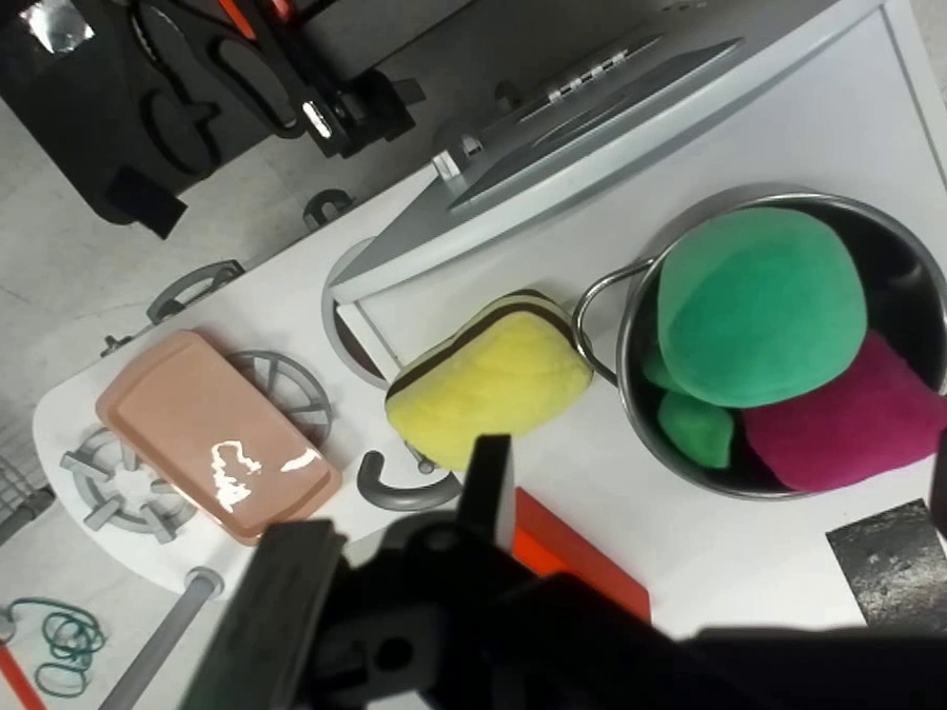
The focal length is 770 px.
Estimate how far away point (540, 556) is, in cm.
35.8
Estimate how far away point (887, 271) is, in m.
0.283
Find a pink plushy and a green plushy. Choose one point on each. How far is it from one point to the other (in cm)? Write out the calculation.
Pink plushy: at (857, 428), depth: about 26.7 cm
Green plushy: at (760, 280), depth: about 22.6 cm
Difference in the image plane: about 6.3 cm
Depth difference = 26.7 - 22.6 = 4.1 cm
Total distance = sqrt(difference in the image plane^2 + depth difference^2) = sqrt(6.3^2 + 4.1^2) = 7.5 cm
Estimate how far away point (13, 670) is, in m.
1.572
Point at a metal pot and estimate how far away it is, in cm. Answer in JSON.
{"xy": [913, 317], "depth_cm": 28.5}
